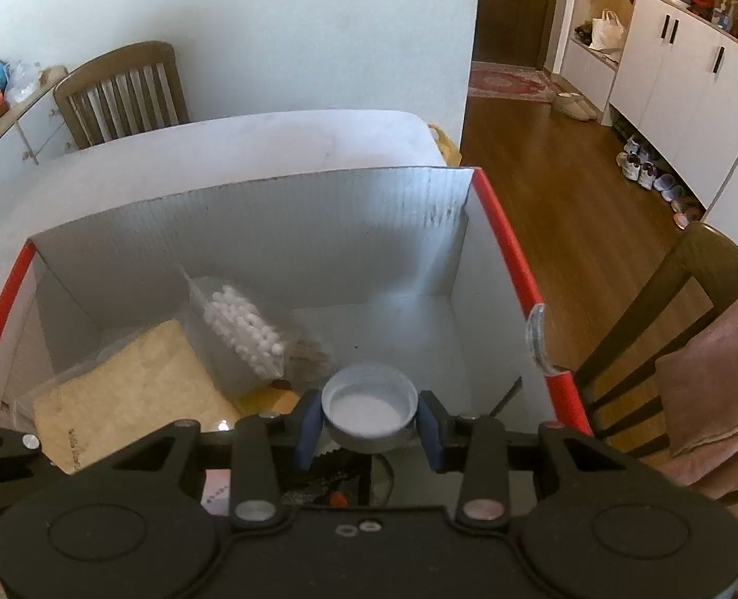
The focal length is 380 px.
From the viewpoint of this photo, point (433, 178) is 0.19 m away.
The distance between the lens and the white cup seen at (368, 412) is 0.14 m.
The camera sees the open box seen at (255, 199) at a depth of 0.19 m.
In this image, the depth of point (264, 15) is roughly 0.82 m.
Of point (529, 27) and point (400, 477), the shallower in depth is point (400, 477).
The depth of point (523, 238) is 1.31 m.
